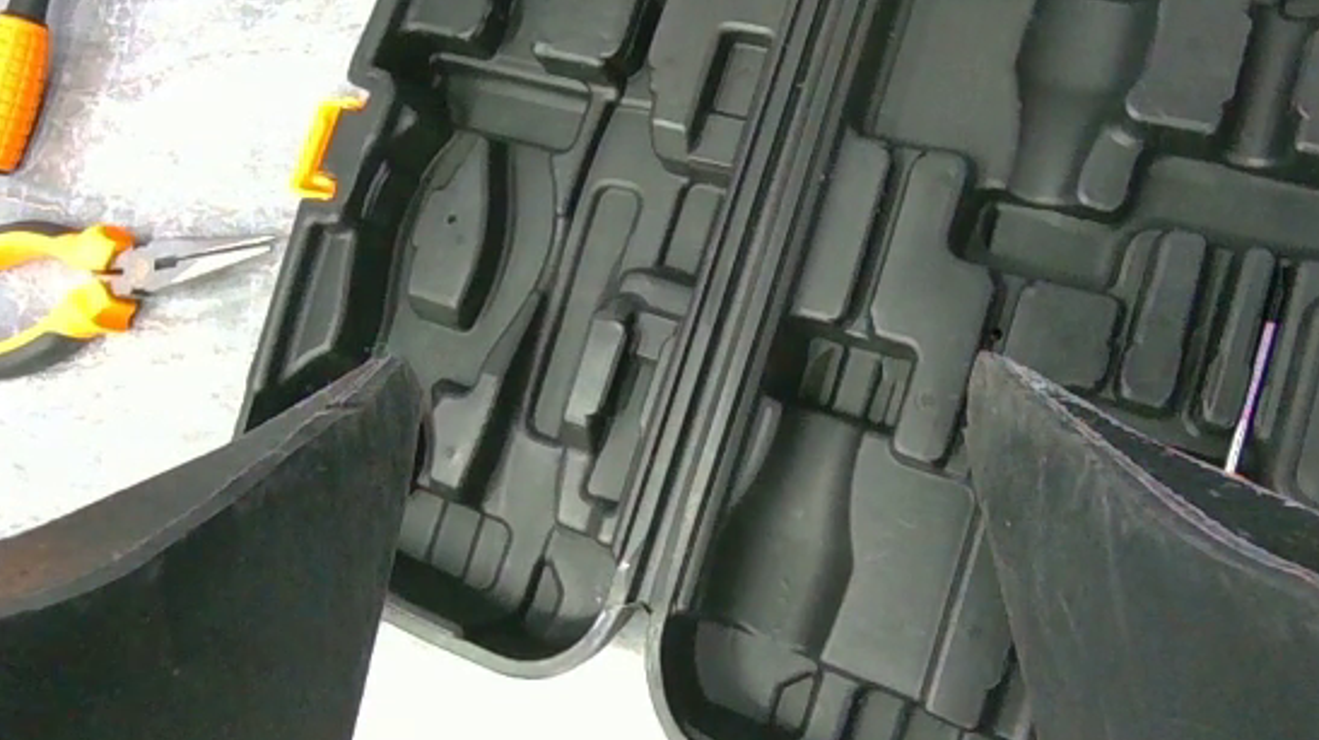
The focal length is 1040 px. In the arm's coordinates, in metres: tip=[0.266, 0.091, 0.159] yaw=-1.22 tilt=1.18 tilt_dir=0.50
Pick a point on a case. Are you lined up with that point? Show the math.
Case: pixel (770, 145)
Spot straight below the gripper: (871, 453)
Error right in the image ≈ -0.020 m
Error up in the image ≈ 0.081 m
Image right, in the arm's axes = (cos(yaw), sin(yaw)) = (cos(-1.22), sin(-1.22)) = (0.344, -0.939)
Image up, in the arm's axes = (-sin(yaw), cos(yaw)) = (0.939, 0.344)
Move = error right · image right + error up · image up = -0.020 · (0.344, -0.939) + 0.081 · (0.939, 0.344) = (0.069, 0.047) m
Target = tip + move = (0.266, 0.091) + (0.069, 0.047) = (0.335, 0.138) m
Length of the move = √(0.069² + 0.047²) = 0.083 m
Lined up (within 0.02 m)? 0.083 ≥ 0.02, so no
